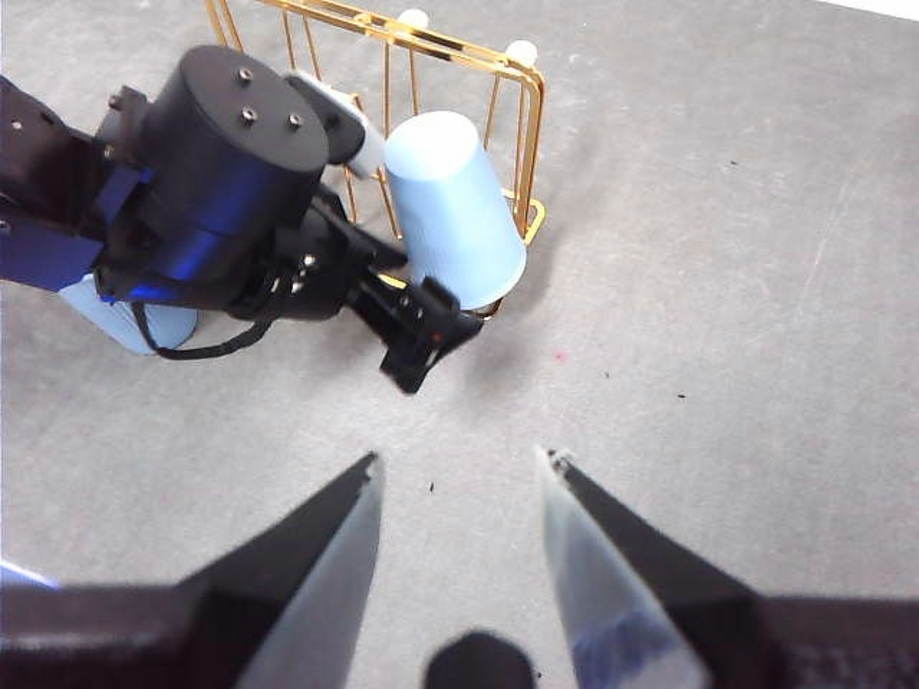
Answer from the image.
Query: Vertically, in the tool's frame, how far is it from the tool tip's line to the rack at (430, 36), in cm?
Result: up 10.1
Query: From the fingertips, how would one move along the gripper's axes to arrive at the inverted cup at (454, 210), in cm?
Result: left 0.9, then up 0.9, then forward 25.8
Query: How should I move, left or right, to get my gripper in line with the upright cup at (121, 322)?
Result: left
